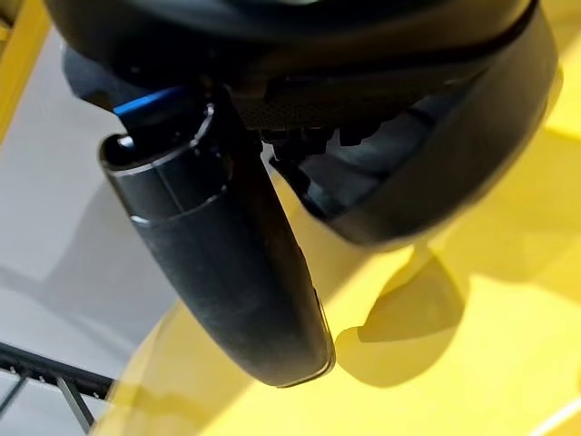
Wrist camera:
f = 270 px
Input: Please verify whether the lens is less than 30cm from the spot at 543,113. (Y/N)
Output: Y
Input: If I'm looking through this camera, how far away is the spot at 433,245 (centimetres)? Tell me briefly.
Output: 13.4cm or so.
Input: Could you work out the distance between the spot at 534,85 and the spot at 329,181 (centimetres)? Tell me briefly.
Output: ~8.9cm
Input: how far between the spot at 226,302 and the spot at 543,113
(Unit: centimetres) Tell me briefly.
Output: Around 15.2cm.
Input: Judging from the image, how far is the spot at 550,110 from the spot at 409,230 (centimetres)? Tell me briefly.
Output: ~7.8cm
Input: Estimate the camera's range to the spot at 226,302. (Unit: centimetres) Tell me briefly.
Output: Its depth is about 6.6cm.
